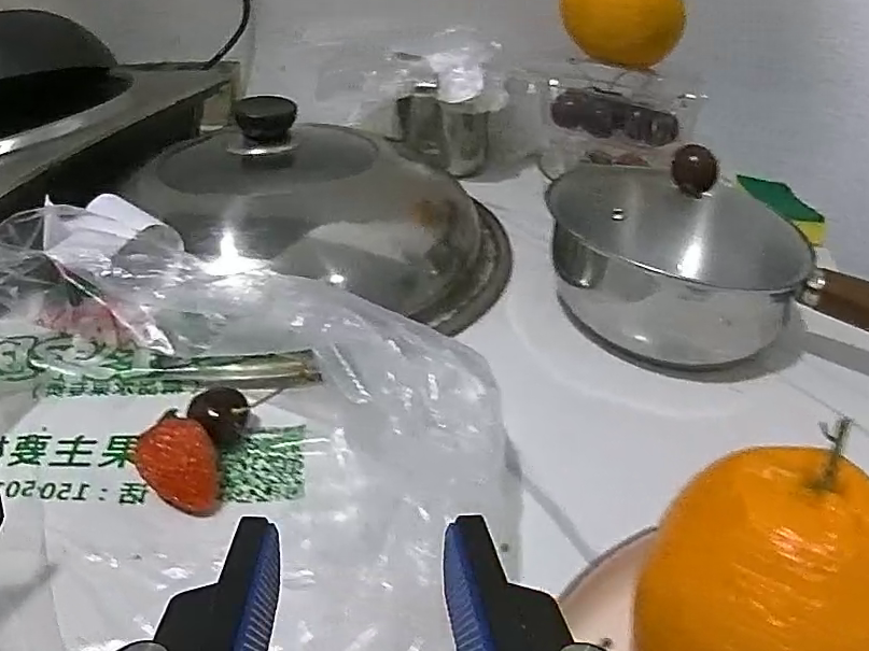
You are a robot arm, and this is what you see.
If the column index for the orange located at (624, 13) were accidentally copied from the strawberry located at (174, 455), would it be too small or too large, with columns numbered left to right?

too small

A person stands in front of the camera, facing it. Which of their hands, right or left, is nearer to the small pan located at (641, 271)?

left

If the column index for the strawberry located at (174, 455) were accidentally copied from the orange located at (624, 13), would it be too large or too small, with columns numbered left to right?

too large

